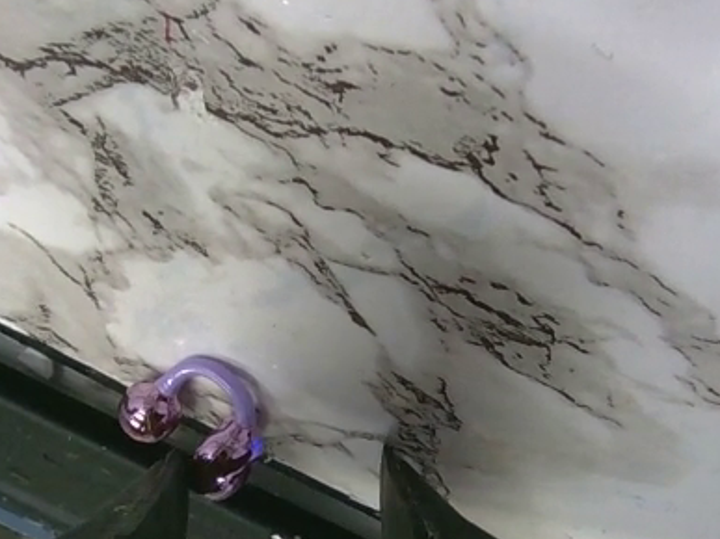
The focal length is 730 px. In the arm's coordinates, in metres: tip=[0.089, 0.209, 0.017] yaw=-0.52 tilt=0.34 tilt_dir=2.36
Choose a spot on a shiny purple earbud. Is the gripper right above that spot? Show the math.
Shiny purple earbud: pixel (151, 411)
Where the gripper would land: (294, 446)
Error right in the picture ≈ -0.029 m
Error up in the picture ≈ 0.009 m
Picture right, in the arm's axes = (cos(yaw), sin(yaw)) = (cos(-0.52), sin(-0.52)) = (0.868, -0.497)
Picture up, in the arm's axes = (-sin(yaw), cos(yaw)) = (0.497, 0.868)
Move = error right × picture right + error up × picture up = -0.029 × (0.868, -0.497) + 0.009 × (0.497, 0.868) = (-0.021, 0.022) m
Goal = tip + move = (0.089, 0.209) + (-0.021, 0.022) = (0.068, 0.231) m
Length of the move = √((-0.021)² + 0.022²) = 0.030 m
Lined up (within 0.02 m)? 0.030 ≥ 0.02, so no
